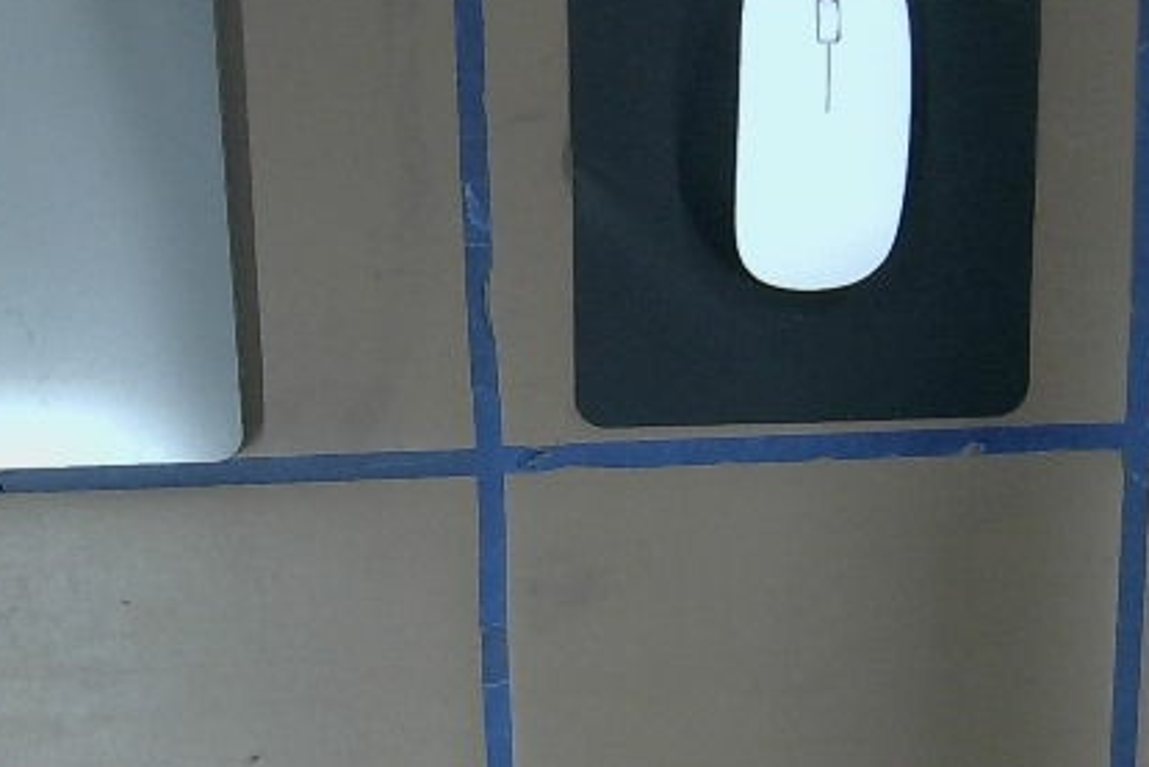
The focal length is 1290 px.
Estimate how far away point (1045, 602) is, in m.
0.484
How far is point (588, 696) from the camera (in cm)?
49.0
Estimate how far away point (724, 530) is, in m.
0.479
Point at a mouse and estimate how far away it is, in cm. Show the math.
Position in the image: (820, 156)
Opposite edges: (737, 117), (909, 117)
Size in pixels = 909 - 737 = 172 px
Real size ~ 5.8 cm
Distance = focal length * real size / size in pixels = 1290 * 5.8 / 172 = 43.5 cm
